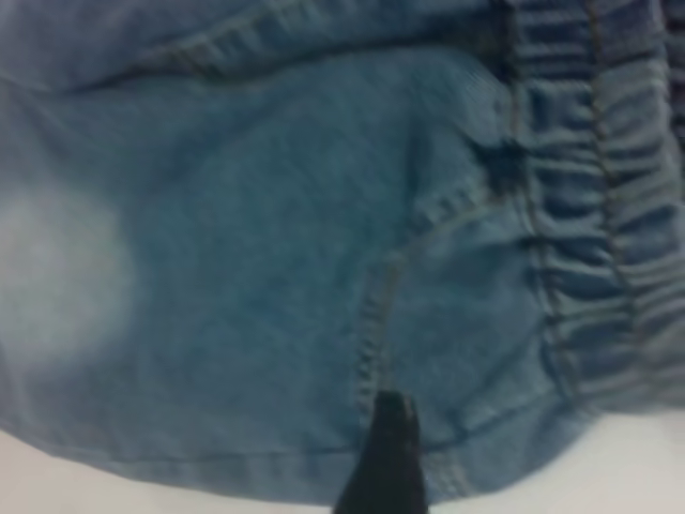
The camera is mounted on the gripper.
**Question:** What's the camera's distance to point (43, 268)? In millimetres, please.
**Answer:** 402 millimetres

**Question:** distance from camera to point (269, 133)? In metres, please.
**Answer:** 0.284 metres

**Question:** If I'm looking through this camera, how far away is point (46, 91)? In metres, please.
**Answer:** 0.363 metres

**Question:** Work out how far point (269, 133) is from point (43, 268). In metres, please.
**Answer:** 0.200 metres

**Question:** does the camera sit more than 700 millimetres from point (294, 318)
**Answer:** no

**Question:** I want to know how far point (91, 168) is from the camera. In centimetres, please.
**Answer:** 35.9 centimetres

